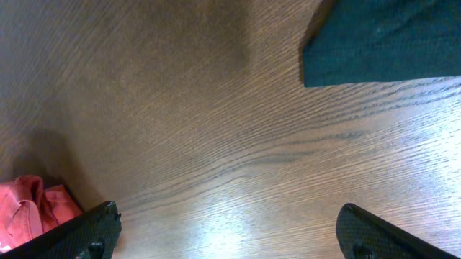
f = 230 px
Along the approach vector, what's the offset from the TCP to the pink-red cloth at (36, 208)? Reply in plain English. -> Only counting the approach direction, the pink-red cloth at (36, 208) is forward of the fingertip plane by 15.5 centimetres.
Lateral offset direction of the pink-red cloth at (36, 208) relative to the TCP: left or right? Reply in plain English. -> Compared with the jaws, the pink-red cloth at (36, 208) is off to the left.
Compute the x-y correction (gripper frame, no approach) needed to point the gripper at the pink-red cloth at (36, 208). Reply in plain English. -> In the tool frame, pointing the fingers straight at the pink-red cloth at (36, 208) calls for a shift of 24.8 centimetres left and 14.6 centimetres down.
